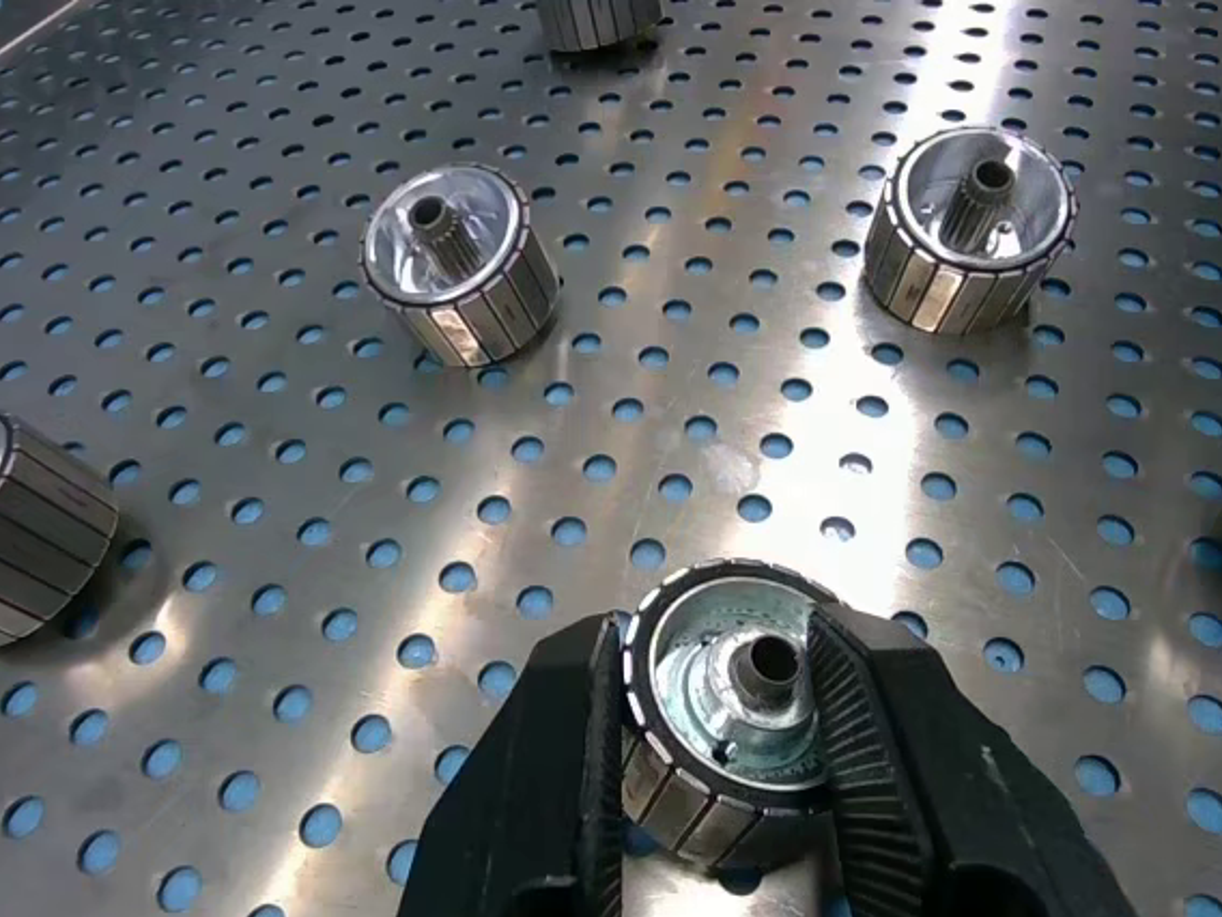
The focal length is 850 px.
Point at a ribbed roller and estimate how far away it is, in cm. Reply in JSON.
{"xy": [26, 511], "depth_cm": 13.6}
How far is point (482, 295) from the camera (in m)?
0.159
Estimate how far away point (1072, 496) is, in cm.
14.7
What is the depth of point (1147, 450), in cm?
15.3
